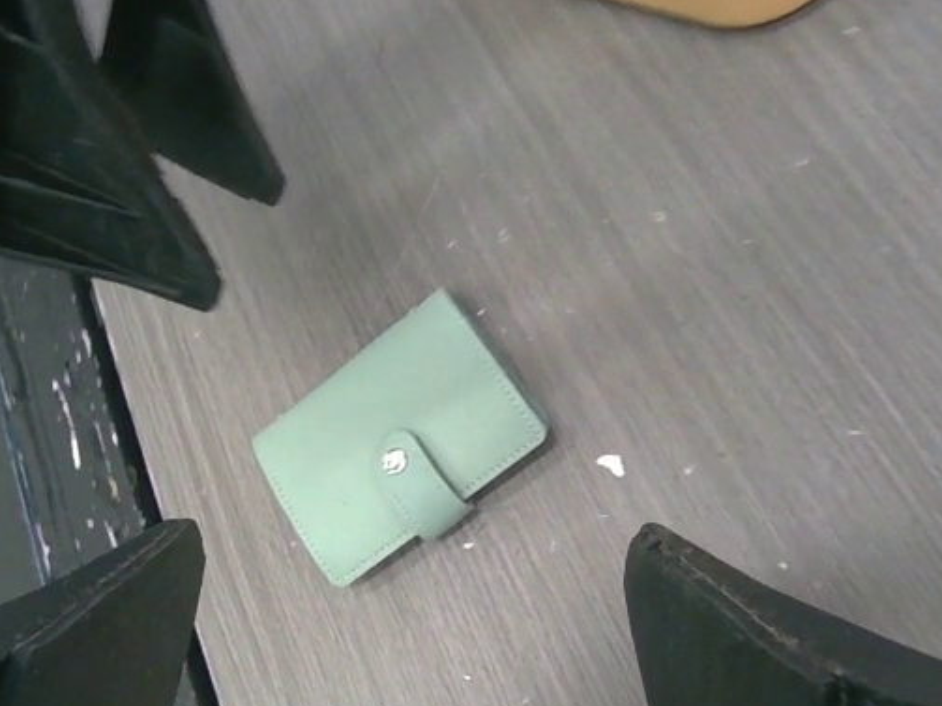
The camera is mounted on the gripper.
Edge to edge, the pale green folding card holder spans 10.5 centimetres.
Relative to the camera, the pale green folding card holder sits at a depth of 31.3 centimetres.
